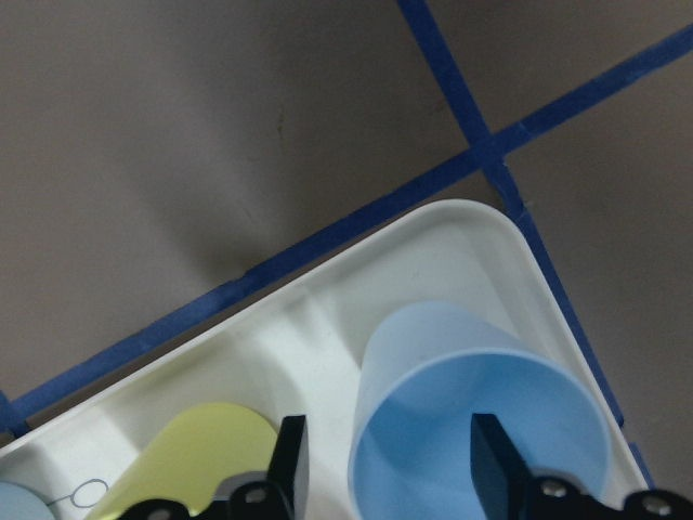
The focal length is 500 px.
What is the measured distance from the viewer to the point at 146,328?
21.8 cm

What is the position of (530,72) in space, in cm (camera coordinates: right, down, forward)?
(7.4, -7.8, 20.5)

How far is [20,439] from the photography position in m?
0.217

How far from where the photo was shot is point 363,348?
0.222 meters

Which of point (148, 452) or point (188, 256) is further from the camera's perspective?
point (188, 256)

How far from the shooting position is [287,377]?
223 mm

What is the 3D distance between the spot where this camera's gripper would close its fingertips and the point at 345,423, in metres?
0.072

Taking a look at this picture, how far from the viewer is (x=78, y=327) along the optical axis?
216mm

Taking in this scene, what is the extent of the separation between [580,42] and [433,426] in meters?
0.171

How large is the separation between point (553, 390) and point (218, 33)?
0.181m

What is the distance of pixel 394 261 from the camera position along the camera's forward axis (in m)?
0.213

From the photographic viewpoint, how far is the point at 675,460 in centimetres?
24.6

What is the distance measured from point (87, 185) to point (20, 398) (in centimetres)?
10.0

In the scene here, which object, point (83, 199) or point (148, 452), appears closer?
point (148, 452)

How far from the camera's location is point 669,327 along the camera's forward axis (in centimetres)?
23.1

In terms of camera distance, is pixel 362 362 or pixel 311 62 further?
pixel 362 362

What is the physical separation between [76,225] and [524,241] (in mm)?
185

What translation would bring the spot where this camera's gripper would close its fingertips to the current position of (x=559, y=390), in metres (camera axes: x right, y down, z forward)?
(0.057, -0.015, 0.006)

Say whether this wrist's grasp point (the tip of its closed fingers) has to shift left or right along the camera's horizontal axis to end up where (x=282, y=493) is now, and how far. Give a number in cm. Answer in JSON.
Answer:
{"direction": "left", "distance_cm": 2.8}

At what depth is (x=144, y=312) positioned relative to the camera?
21.6 centimetres

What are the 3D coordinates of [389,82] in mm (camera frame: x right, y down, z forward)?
(16, -72, 203)

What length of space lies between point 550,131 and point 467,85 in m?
0.041

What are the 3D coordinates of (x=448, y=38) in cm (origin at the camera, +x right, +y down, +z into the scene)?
(4.0, -8.9, 20.1)

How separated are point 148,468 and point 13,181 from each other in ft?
0.419

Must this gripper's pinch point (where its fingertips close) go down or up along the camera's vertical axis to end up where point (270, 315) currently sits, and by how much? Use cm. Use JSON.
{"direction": "up", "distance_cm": 3.4}
